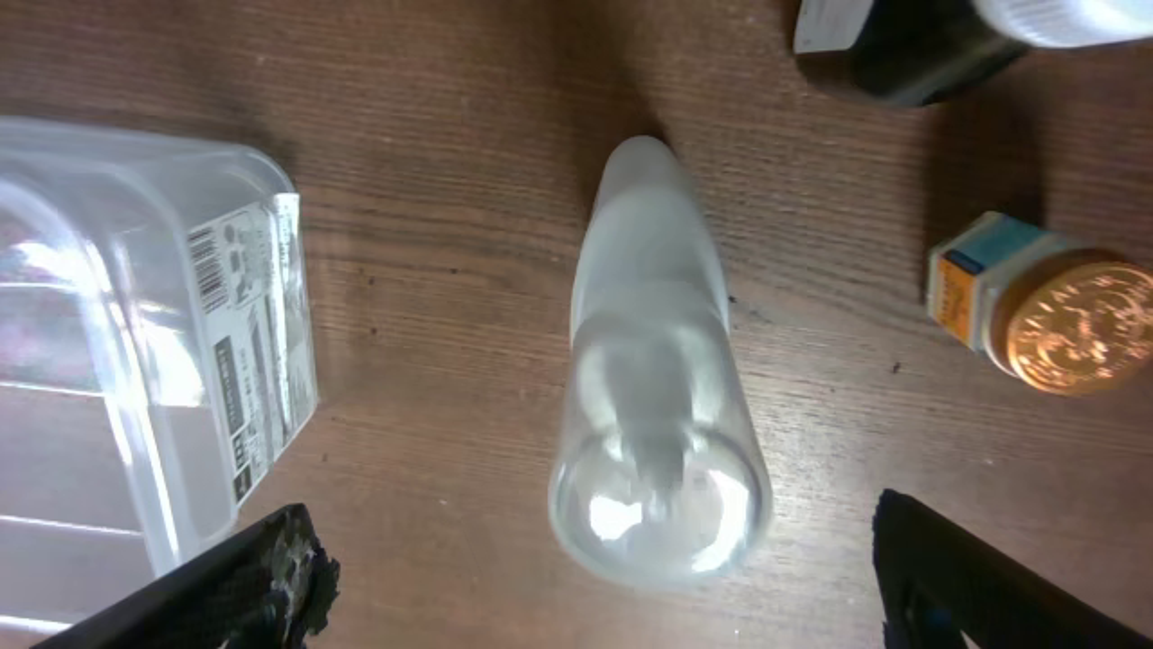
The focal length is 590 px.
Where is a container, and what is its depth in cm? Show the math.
Pixel: (1038, 298)
Edges: (1017, 375), (1064, 237)
Apparent span = sqrt((1064 - 1017)^2 + (375 - 237)^2) = 146 px
True span: about 4.0 cm
Distance = focal length * true span / apparent span = 590 * 4.0 / 146 = 16.2 cm
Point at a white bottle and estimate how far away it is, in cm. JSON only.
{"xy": [658, 489], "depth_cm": 8.4}
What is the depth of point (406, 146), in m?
0.20
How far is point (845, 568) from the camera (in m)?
0.26
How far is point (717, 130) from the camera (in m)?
0.19
